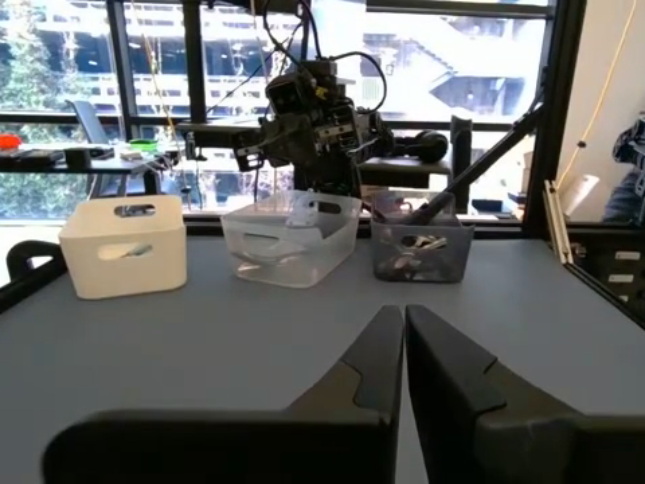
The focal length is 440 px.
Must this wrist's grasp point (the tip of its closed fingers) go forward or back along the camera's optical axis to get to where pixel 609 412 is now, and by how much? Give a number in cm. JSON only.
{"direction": "forward", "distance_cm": 22.9}

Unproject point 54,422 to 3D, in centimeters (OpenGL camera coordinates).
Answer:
(-20.0, -13.6, -34.1)

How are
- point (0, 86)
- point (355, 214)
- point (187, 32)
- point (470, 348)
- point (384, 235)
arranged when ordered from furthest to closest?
point (0, 86) > point (187, 32) > point (355, 214) > point (384, 235) > point (470, 348)

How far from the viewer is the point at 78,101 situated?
2.804 m

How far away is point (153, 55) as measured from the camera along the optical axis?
120.67 inches

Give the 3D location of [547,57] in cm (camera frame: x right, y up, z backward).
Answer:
(36.0, 29.6, -66.5)

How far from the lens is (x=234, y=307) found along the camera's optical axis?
519 mm

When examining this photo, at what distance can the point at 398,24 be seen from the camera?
294.5cm

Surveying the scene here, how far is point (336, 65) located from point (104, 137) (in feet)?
8.946

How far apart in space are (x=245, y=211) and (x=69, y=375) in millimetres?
309

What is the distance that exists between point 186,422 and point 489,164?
2.464 ft

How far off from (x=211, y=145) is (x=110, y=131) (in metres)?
2.235

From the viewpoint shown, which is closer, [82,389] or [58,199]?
[82,389]

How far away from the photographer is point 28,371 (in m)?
0.403

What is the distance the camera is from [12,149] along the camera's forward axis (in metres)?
2.183

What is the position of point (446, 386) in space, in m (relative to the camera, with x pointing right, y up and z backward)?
(0.020, -0.023, -0.069)

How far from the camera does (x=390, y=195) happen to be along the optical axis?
28.32 inches

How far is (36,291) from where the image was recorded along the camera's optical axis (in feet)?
1.837

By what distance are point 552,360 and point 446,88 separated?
118.43 inches

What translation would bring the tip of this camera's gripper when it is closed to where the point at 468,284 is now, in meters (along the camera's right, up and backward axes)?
(0.178, -0.037, -0.465)

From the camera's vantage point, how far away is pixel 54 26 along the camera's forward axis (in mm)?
2933

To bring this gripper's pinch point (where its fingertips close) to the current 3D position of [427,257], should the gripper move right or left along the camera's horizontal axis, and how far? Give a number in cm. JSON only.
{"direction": "right", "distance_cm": 11.9}

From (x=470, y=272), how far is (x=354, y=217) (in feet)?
0.620

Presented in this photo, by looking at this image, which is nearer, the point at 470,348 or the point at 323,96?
the point at 470,348

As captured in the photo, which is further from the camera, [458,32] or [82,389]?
[458,32]

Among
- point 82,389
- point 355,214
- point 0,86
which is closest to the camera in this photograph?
point 82,389

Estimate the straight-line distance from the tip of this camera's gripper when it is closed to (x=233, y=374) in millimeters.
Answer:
319
